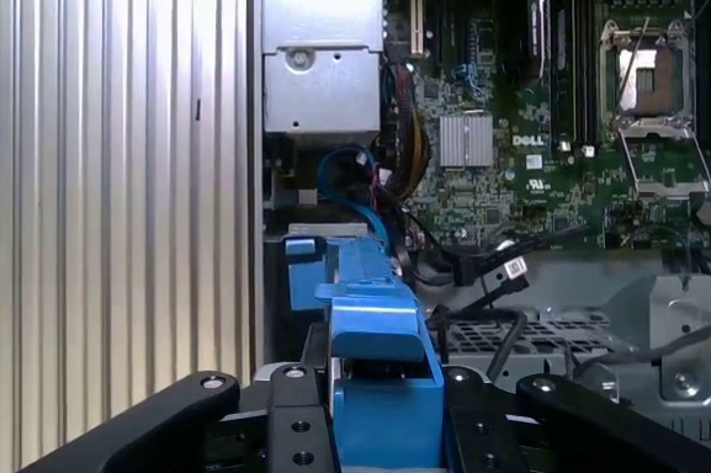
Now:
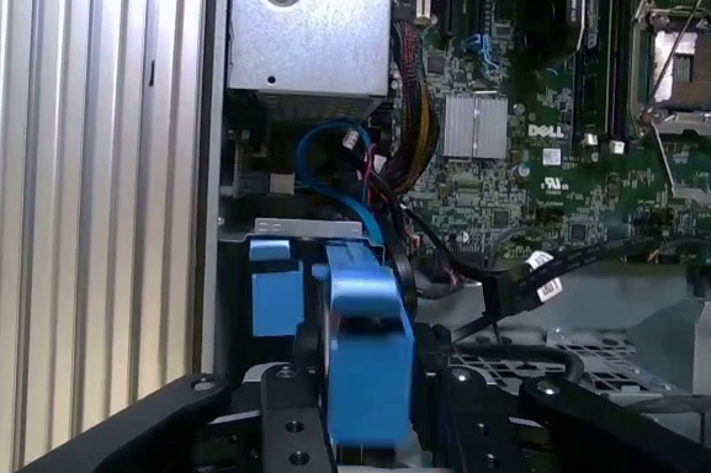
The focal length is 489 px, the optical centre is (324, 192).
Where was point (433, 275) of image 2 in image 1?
[438, 266]
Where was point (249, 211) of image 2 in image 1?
[284, 218]
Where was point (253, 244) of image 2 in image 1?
[288, 243]
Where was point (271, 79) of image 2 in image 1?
[295, 123]
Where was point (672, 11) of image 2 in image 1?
[632, 32]
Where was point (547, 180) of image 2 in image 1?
[531, 182]
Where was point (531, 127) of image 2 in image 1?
[515, 138]
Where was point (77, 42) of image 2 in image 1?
[138, 89]
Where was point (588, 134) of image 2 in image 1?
[562, 142]
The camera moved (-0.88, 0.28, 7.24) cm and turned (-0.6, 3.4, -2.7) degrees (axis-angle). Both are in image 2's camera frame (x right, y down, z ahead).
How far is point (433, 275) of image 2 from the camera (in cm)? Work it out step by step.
In image 1: (438, 266)
Lens distortion: small
With the camera's turn undone = (438, 266) rotated by (0.6, -3.4, 2.7) degrees = (404, 264)
Disparity in x = 404 - 433 = -29 px
Pixels from centre = 404 - 324 = 80 px
Depth = (focal length · move right - pixels from centre · move ahead) / disparity = (489 · (-0.88) - 80 · 7.24) / (-29) = (-430.32 - 579.2) / (-29) = -1009.52 / (-29) = 34.8 cm
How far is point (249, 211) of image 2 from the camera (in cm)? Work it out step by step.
In image 1: (284, 218)
Lens distortion: small
With the camera's turn undone = (284, 218) rotated by (0.6, -3.4, 2.7) degrees = (254, 210)
Disparity in x = 254 - 249 = 5 px, too small to triangulate
Depth ≈ 23.1 cm
